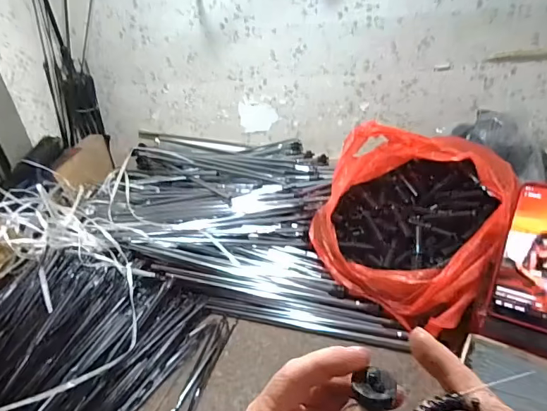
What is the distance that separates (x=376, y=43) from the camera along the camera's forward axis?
0.772m

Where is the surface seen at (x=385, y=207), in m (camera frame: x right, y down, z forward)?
(0.173, 0.003, 0.663)

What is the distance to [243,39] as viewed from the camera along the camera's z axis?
2.639 ft

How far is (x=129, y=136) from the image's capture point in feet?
3.221

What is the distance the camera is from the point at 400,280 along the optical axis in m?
0.558

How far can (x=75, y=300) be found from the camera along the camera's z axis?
0.582 metres

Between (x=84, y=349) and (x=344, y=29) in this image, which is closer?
(x=84, y=349)

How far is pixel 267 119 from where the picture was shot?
0.901m

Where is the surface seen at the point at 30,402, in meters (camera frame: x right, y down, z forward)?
(-0.297, 0.240, 0.485)

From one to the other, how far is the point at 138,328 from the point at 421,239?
1.357 ft

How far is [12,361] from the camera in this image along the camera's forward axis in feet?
1.721

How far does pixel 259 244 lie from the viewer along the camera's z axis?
0.723 m

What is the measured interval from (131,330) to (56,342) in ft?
0.329

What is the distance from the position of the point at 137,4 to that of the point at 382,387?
2.727 ft

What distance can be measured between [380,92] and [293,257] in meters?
0.374

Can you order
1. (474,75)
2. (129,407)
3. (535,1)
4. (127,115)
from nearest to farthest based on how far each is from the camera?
(129,407) → (535,1) → (474,75) → (127,115)

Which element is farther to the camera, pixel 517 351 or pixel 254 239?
pixel 254 239

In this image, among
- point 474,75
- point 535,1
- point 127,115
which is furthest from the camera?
point 127,115

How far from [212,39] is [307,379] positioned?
29.30 inches

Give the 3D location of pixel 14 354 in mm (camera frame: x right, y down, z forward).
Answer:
(-347, 199, 530)

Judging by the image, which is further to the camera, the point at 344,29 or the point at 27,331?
the point at 344,29

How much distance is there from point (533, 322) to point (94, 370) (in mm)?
544

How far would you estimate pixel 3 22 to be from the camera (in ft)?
2.339
